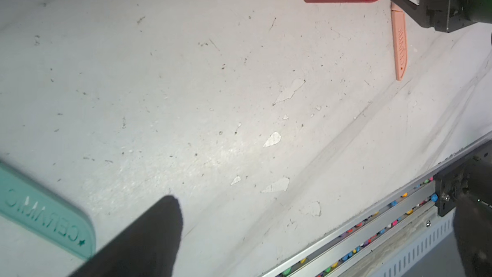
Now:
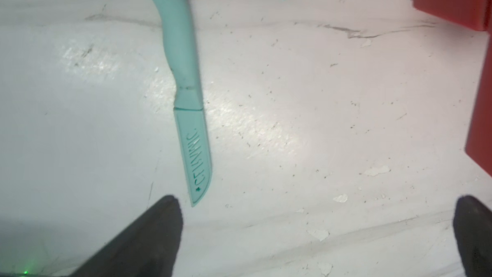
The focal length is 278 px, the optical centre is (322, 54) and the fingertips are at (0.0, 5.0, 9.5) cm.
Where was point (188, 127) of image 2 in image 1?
out of view
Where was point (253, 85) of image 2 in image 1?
[54, 99]
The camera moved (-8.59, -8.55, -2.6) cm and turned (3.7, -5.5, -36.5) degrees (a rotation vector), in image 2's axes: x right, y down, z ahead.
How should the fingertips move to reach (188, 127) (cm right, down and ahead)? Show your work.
Same point in image 1: out of view, so can't triangulate
Depth ≈ 20.4 cm
Right of the camera ≈ -9.8 cm
Down from the camera ≈ 5.0 cm
Offset = (right, down, depth) - fingertips = (-9.8, 5.0, 20.4) - (0.0, 5.0, 9.5) = (-9.8, 0.0, 10.9) cm
Between the fingers? no
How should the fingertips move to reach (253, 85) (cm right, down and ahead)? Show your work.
Same point in image 1: (54, 99)
Lens distortion: small
Corrected for the turn = (54, 99) rotated by (-3.7, 5.5, 36.5) degrees = (119, -35)
Parallax in x = 119 - 253 = -134 px
Pixels from centre = 119 - 322 = -203 px
Depth = (focal length × move right - pixels from centre × move ahead) / parallax = (278 × (-8.59) - (-203) × (-2.6)) / (-134) = (-2388.02 - 527.8) / (-134) = -2915.82 / (-134) = 21.8 cm
Right of the camera ≈ -5.3 cm
Down from the camera ≈ 2.3 cm
Offset = (right, down, depth) - fingertips = (-5.3, 2.3, 21.8) - (0.0, 5.0, 9.5) = (-5.3, -2.7, 12.3) cm
Between the fingers? no
